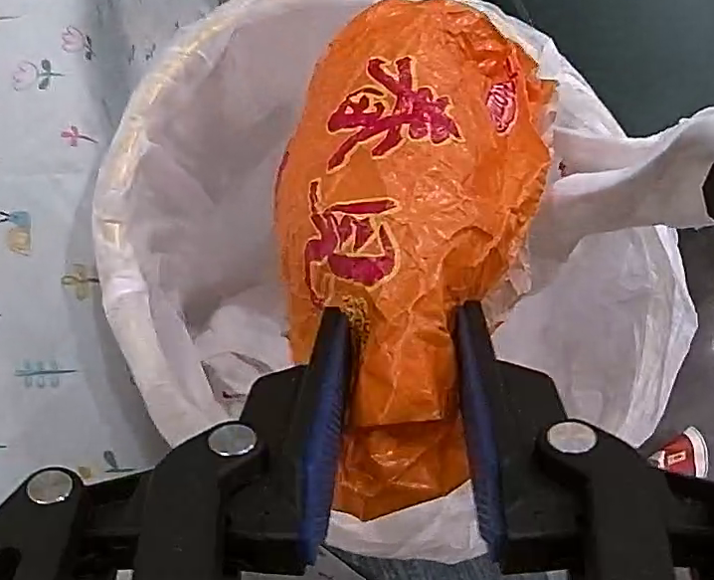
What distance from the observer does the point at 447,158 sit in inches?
5.10

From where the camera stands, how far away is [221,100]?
26.8 centimetres

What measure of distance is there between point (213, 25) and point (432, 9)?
0.373ft

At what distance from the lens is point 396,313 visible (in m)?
0.113

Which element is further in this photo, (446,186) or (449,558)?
(449,558)

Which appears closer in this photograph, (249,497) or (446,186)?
(249,497)

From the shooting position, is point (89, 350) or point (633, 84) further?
point (633, 84)

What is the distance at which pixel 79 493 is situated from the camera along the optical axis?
0.071 metres

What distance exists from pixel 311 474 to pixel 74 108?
21.9 centimetres

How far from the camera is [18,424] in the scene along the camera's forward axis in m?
0.206

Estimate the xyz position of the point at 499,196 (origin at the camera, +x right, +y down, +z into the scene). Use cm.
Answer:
(3.2, -2.0, 13.3)

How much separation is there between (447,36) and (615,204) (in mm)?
63

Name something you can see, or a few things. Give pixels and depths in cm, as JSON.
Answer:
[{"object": "crumpled orange plastic bag", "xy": [408, 165], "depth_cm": 12.9}, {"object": "trash bin", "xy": [158, 195], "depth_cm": 24.0}]

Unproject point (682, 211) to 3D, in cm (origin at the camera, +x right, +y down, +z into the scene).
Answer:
(8.5, -1.8, 14.4)

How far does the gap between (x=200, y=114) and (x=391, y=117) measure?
0.485ft

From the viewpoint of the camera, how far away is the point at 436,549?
0.203m

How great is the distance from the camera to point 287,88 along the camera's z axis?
30.7cm

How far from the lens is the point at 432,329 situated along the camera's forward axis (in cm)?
11.3
